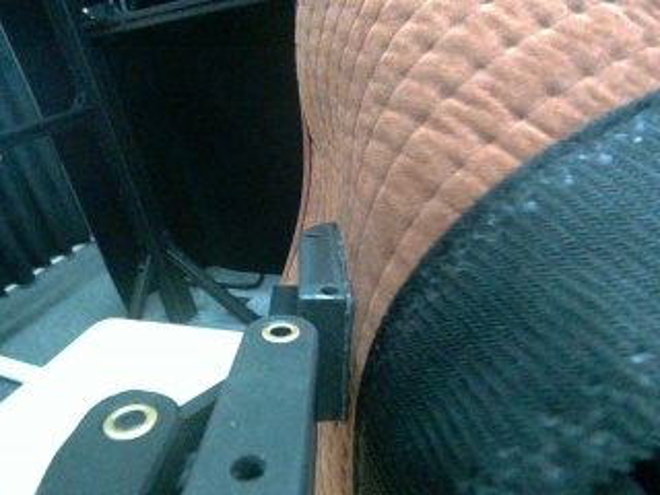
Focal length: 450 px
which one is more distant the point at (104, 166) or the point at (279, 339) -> The point at (104, 166)
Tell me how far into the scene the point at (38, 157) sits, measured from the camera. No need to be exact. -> 2.1 meters
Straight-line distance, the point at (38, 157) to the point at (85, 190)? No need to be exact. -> 1.1 meters
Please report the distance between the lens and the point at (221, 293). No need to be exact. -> 1.5 meters
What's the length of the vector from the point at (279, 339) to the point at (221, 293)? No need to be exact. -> 1.5 meters
